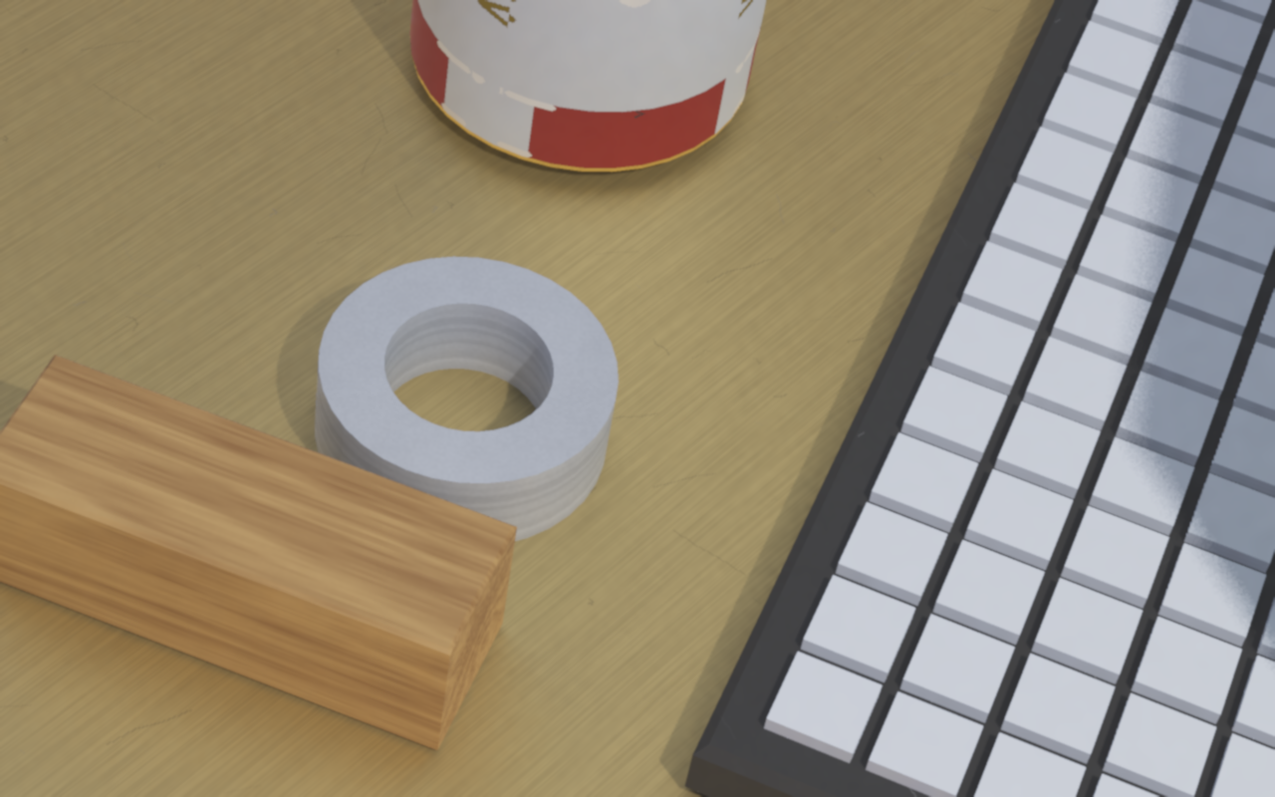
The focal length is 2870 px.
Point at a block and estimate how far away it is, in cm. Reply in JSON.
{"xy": [249, 550], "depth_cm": 49.2}
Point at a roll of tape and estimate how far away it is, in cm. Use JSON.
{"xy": [485, 337], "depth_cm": 55.7}
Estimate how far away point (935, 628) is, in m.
0.516
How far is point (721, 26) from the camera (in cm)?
58.1
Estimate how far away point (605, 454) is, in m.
0.550
